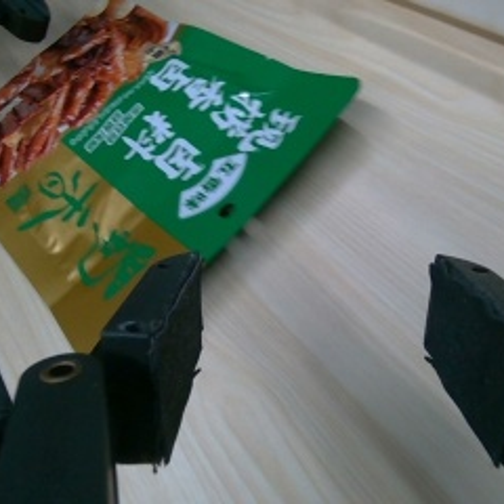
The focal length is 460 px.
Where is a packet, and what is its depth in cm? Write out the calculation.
Pixel: (118, 160)
Edge pixels: (6, 248), (257, 54)
Apparent size = √((257 − 6)² + (248 − 54)²) = 317 px
True size ≈ 16.3 cm
Depth = focal length × true size / apparent size = 460 × 16.3 / 317 = 23.7 cm
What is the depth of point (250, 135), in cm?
21.4
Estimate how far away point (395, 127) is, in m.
0.207
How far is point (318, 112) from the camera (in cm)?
20.2
